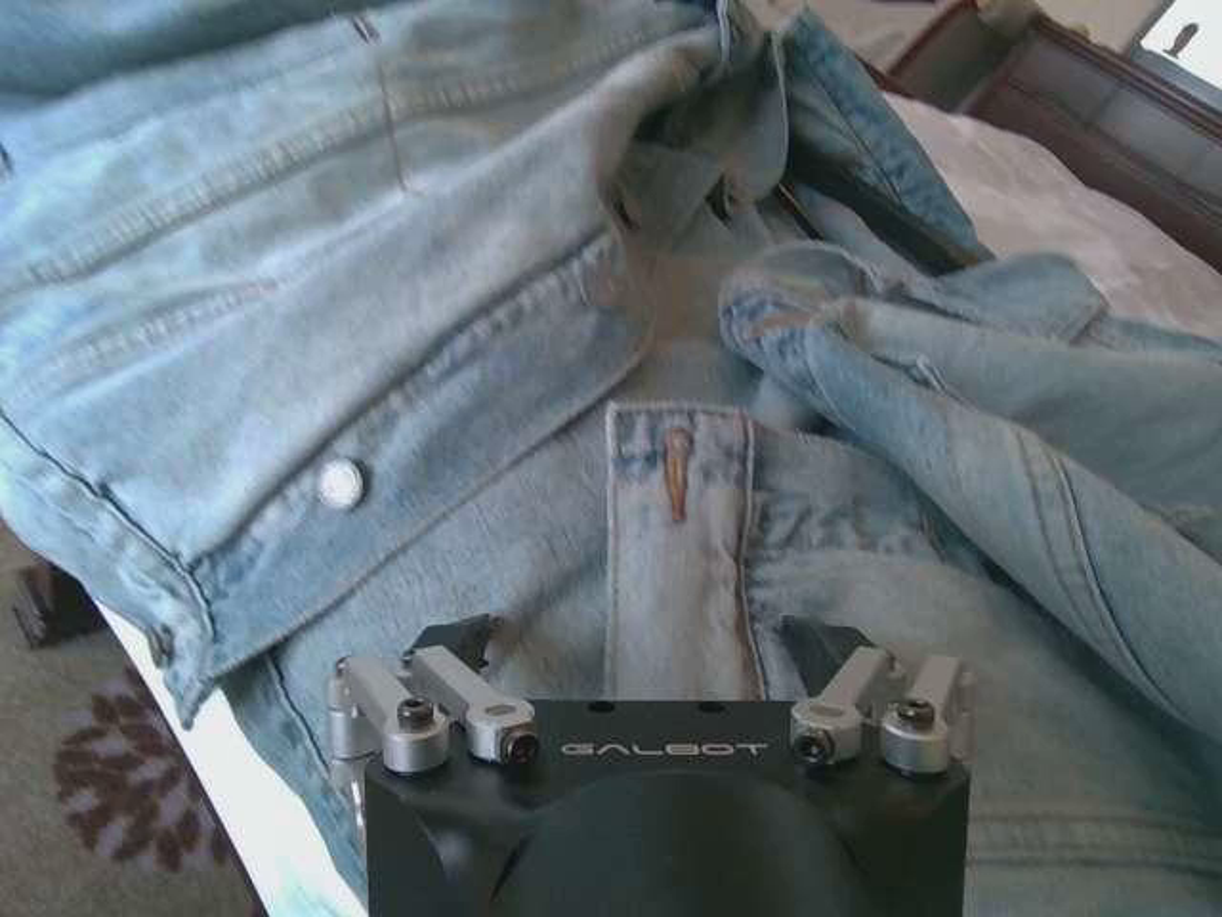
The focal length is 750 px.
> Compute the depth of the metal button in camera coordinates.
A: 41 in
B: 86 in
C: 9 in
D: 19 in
C
